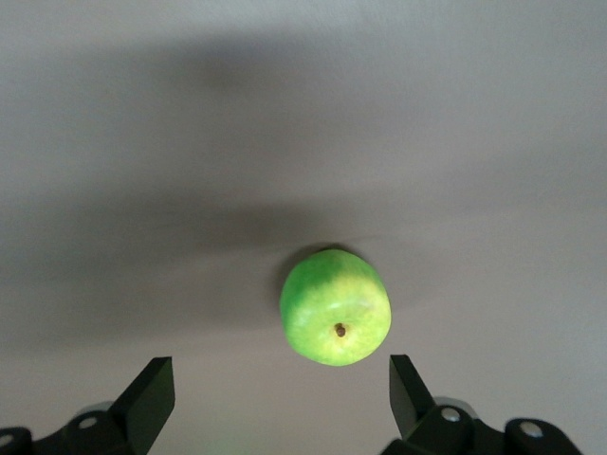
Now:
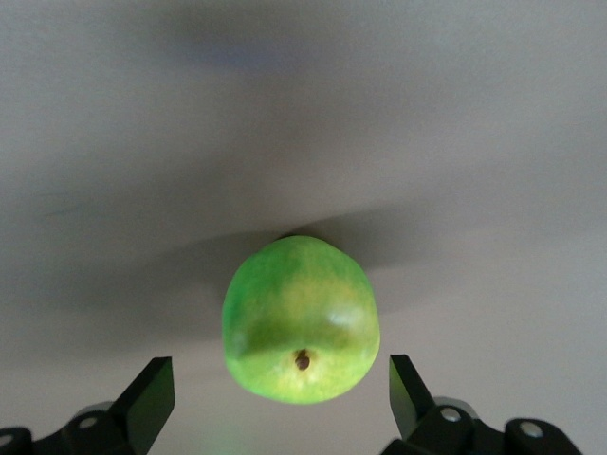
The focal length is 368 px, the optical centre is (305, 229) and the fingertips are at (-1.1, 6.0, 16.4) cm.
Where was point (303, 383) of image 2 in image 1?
[339, 347]
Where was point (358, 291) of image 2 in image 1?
[378, 285]
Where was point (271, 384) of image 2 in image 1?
[319, 347]
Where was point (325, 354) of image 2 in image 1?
[356, 326]
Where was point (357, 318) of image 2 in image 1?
[378, 301]
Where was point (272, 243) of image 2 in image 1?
[316, 253]
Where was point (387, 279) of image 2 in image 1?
[396, 282]
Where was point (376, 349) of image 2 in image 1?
[388, 326]
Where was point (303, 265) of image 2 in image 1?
[343, 266]
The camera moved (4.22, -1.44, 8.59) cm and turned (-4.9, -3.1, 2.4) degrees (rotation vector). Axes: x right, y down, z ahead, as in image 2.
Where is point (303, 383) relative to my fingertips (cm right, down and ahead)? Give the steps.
Same point in image 1: (339, 347)
Lens distortion: small
Without the rotation = (339, 347) rotated by (4.9, 3.1, -2.4) degrees = (362, 312)
Disparity in y = 312 - 383 = -71 px
Pixels from centre = 312 - 229 = 83 px
Depth = (focal length * move down - pixels from centre * move ahead) / disparity = (368 * (-1.44) - 83 * 8.59) / (-71) = (-529.92 - 712.97) / (-71) = -1242.89 / (-71) = 17.5 cm
Right of the camera = (x - centre x) * depth / focal length = (303 - 305) * 17.5 / 368 = -0.1 cm
Down from the camera = (y - centre y) * depth / focal length = (383 - 229) * 17.5 / 368 = 7.3 cm
From the fingertips = (right, down, depth) - fingertips = (-0.1, 7.3, 17.5) - (-1.1, 6.0, 16.4) = (1.0, 1.3, 1.1) cm
Between the fingers? maybe
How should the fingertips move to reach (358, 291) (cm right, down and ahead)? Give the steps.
Same point in image 1: (378, 285)
Lens distortion: small
Without the rotation = (378, 285) rotated by (4.9, 3.1, -2.4) degrees = (400, 250)
Disparity in x = 400 - 358 = 42 px
Pixels from centre = 400 - 305 = 95 px
Depth = (focal length * move right - pixels from centre * move ahead) / disparity = (368 * 4.22 - 95 * 8.59) / 42 = (1552.96 - 816.05) / 42 = 736.91 / 42 = 17.5 cm
Right of the camera = (x - centre x) * depth / focal length = (358 - 305) * 17.5 / 368 = 2.5 cm
Down from the camera = (y - centre y) * depth / focal length = (291 - 229) * 17.5 / 368 = 2.9 cm
From the fingertips = (right, down, depth) - fingertips = (2.5, 2.9, 17.5) - (-1.1, 6.0, 16.4) = (3.6, -3.1, 1.1) cm
Between the fingers? no
